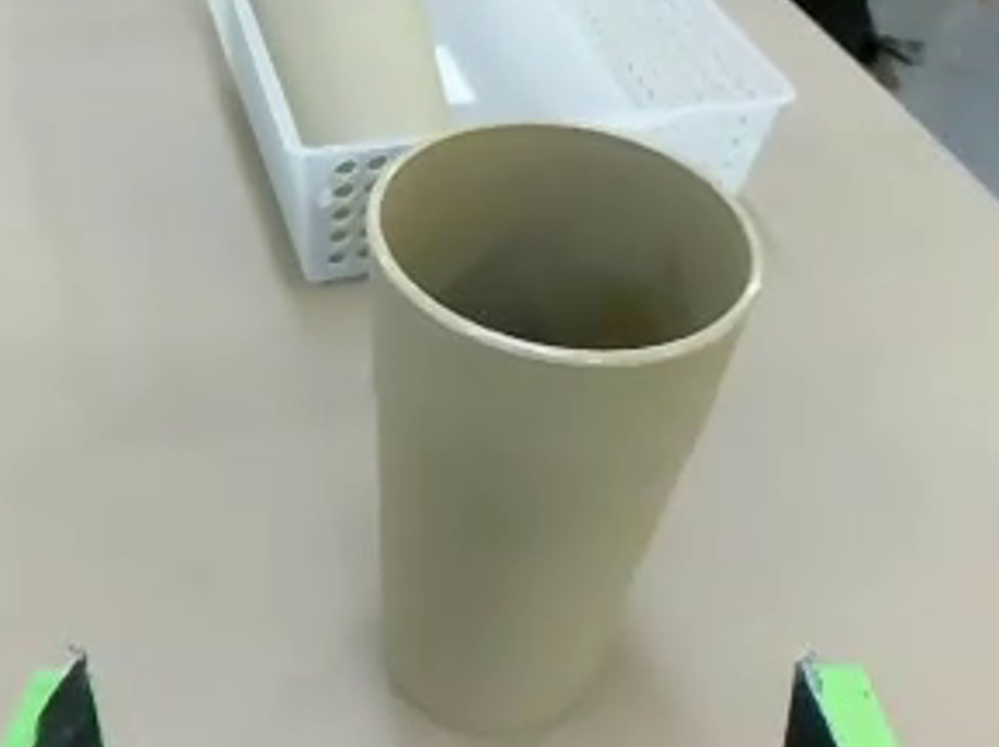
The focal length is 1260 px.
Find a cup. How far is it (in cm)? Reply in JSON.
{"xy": [568, 274], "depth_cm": 31.9}
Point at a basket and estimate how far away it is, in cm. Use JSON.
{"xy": [568, 22], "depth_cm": 68.2}
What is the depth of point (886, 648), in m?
0.385
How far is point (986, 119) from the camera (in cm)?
243.8
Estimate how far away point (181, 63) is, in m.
0.616
